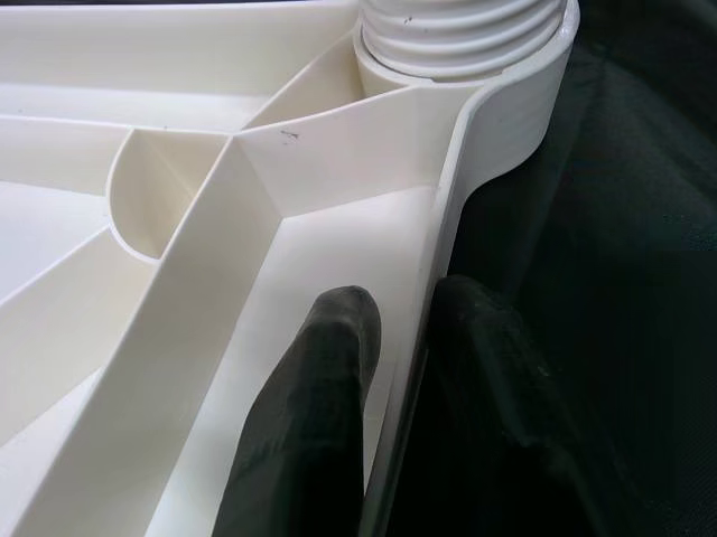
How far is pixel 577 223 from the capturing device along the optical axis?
0.12 m

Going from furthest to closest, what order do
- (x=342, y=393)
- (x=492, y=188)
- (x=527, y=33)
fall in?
(x=492, y=188), (x=527, y=33), (x=342, y=393)

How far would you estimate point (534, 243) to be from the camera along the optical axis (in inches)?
4.68

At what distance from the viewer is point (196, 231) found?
0.12 m

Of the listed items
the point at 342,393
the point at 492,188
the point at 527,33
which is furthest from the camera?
the point at 492,188

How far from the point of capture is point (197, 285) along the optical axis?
0.12 meters

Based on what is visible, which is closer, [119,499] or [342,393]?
[342,393]

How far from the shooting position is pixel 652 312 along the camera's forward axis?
0.336ft

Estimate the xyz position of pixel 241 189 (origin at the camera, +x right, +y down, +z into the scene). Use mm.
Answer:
(-34, -21, 134)

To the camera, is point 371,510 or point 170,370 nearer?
point 371,510

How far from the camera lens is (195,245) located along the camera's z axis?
119 millimetres

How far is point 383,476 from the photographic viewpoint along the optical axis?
0.235 feet

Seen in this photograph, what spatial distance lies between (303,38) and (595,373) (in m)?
0.12

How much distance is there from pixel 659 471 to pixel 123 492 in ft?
0.36

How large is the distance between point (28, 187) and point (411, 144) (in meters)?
0.15

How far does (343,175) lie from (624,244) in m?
0.08

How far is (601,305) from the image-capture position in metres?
0.11

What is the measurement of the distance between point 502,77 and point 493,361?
0.07 metres

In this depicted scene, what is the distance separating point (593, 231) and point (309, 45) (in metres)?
0.10

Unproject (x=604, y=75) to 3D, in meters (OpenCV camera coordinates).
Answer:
(0.074, -0.057, 0.140)

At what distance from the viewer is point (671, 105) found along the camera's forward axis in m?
0.13

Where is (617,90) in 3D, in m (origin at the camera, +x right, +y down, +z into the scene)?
(0.076, -0.051, 0.136)
